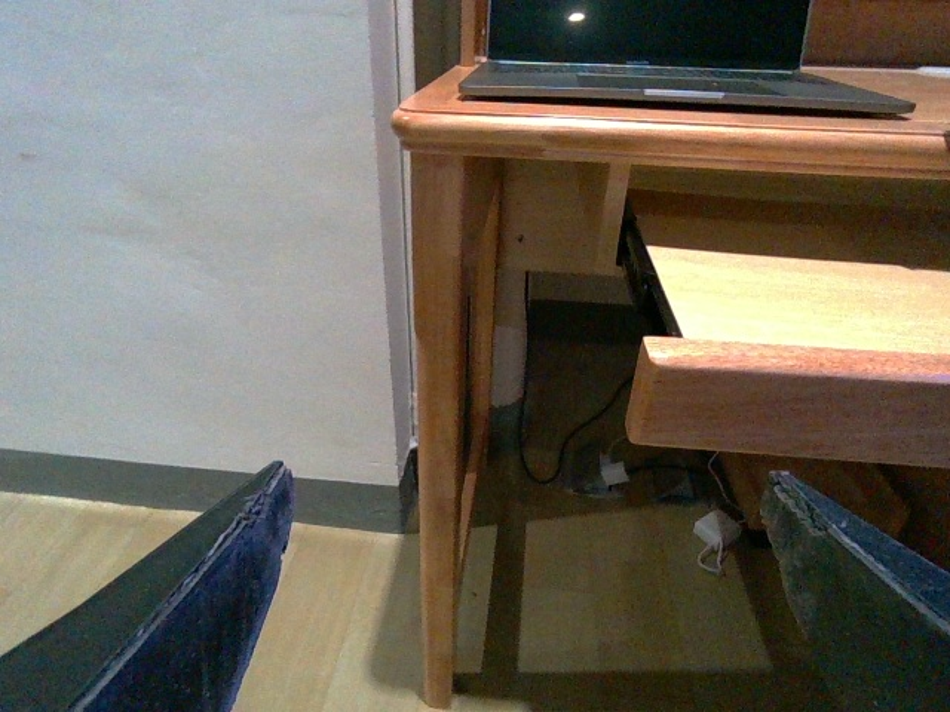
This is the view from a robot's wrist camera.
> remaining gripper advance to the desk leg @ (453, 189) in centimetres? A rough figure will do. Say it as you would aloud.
thirty-three centimetres
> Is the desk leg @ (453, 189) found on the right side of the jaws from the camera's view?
no
